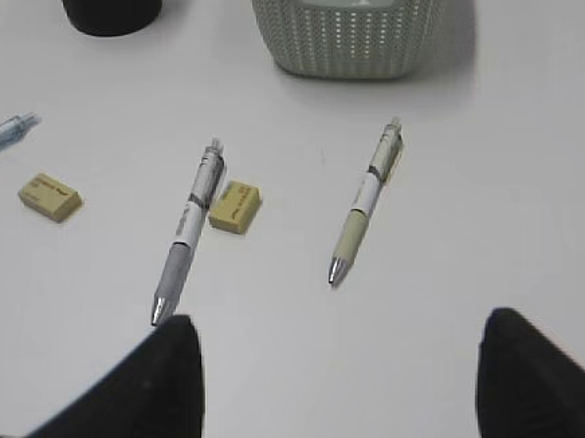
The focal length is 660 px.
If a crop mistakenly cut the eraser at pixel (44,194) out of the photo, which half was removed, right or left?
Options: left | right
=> left
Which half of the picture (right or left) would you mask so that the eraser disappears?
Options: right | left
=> left
